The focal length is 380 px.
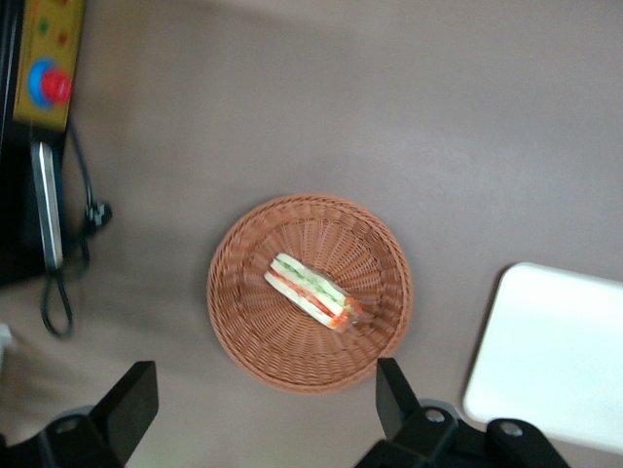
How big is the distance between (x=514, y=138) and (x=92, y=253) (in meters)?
0.671

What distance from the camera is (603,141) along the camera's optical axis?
22.32 inches

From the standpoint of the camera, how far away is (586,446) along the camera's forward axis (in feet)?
2.064

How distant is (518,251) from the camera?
1.927ft

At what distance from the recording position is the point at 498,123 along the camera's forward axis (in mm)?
563

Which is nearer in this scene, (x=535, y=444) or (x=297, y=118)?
(x=535, y=444)

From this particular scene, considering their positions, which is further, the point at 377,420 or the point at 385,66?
the point at 377,420

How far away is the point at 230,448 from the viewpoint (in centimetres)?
62.8

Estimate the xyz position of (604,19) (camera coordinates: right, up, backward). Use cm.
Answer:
(41.8, 31.6, -54.6)

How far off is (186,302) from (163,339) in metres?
0.074

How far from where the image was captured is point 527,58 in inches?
21.74

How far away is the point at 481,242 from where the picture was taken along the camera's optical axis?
1.921ft

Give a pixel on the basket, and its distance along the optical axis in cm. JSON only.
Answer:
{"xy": [243, 331], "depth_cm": 57.6}

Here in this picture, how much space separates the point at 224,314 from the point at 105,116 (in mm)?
345

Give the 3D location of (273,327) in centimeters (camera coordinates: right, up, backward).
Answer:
(-6.4, -13.7, -58.7)

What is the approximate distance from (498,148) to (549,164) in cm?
8.2

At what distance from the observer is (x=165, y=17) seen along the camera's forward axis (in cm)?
54.4

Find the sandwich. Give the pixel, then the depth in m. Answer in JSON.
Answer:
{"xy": [311, 291], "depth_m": 0.497}

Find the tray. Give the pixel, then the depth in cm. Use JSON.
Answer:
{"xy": [555, 362], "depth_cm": 60.8}

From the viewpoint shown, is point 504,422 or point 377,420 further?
point 377,420
